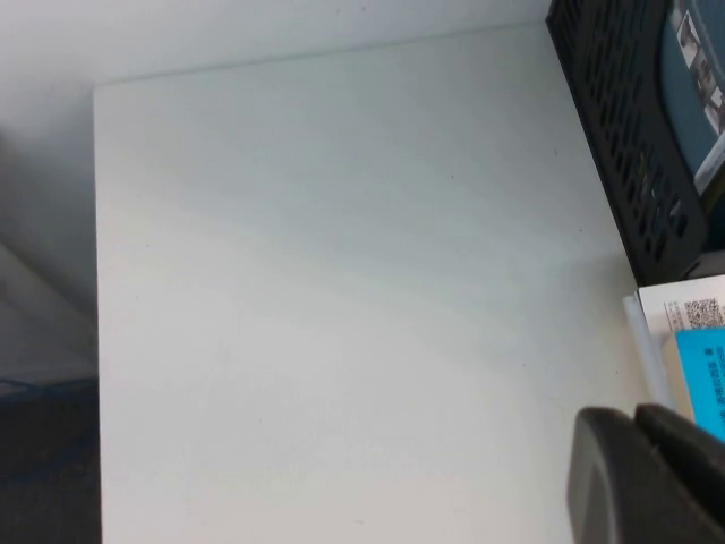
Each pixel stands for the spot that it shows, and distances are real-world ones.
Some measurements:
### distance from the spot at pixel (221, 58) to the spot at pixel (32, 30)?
Straight line: 0.143 m.

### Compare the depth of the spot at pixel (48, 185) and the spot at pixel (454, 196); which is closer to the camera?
The spot at pixel (454, 196) is closer to the camera.

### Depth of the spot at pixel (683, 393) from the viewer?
I'd estimate 0.394 m.

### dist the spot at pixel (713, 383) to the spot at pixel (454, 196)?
Around 0.226 m.

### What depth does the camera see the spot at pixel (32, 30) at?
I'd say 0.518 m.

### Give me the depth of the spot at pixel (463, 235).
It's about 0.516 m away.

